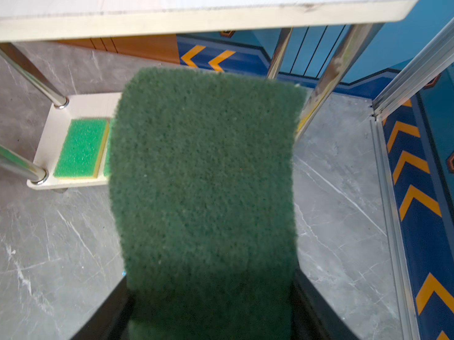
Given a maximum jaw aperture of 100 mm, is the green-topped sponge at (80, 158) narrow enough to be grasped between the jaws? Return a boolean.
true
Which way across the photo must the green-topped sponge at (80, 158) be dragged so that it reaches the dark-green sponge at (203, 131)? Answer right or left.
right
The dark-green sponge at (203, 131) stays put while the green-topped sponge at (80, 158) is moved to it. Is that move closer to the camera or farther from the camera?
closer
